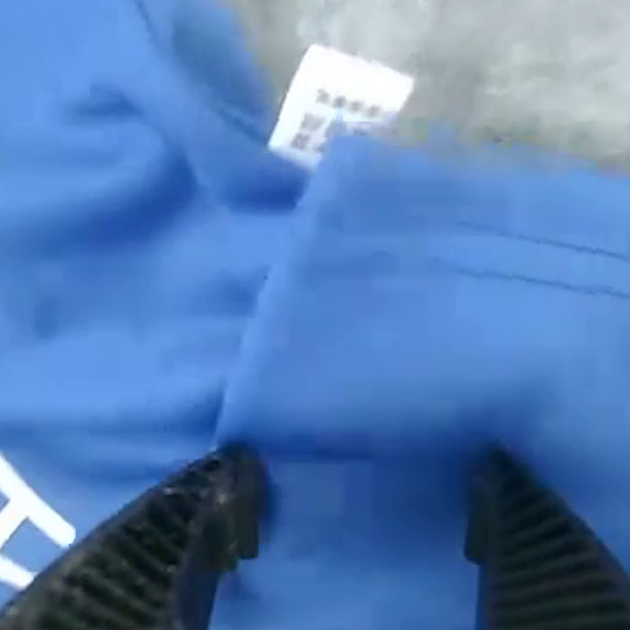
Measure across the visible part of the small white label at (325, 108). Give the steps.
True span ≈ 1.4 cm
Edge pixels: (287, 93), (376, 128)
Span in pixels = sqrt((376 - 287)^2 + (128 - 93)^2) = 96 px
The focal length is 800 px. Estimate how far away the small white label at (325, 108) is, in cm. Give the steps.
Depth = focal length * true span / span in pixels = 800 * 1.4 / 96 = 11.7 cm
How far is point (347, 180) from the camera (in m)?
0.117
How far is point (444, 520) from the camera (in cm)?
13.3
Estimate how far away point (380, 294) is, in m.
0.122
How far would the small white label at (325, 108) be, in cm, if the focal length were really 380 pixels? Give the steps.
Depth = focal length * true span / span in pixels = 380 * 1.4 / 96 = 5.5 cm
